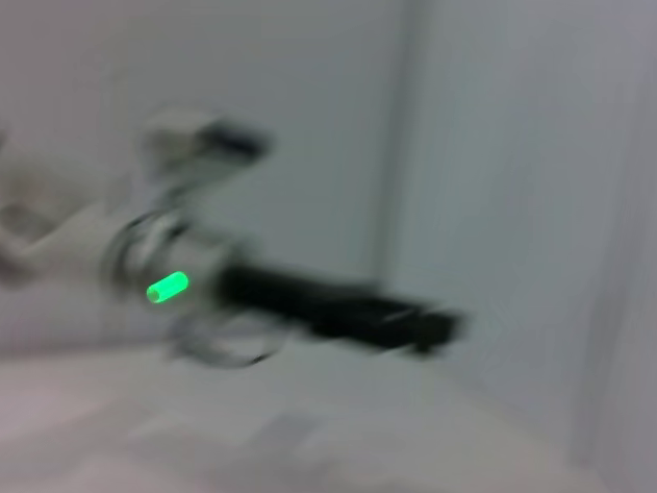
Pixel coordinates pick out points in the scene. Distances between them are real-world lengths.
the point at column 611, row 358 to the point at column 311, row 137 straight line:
0.441m
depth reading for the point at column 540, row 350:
0.620m
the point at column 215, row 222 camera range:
0.798m
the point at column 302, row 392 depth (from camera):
0.664m
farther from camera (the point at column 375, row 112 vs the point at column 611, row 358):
the point at column 375, row 112
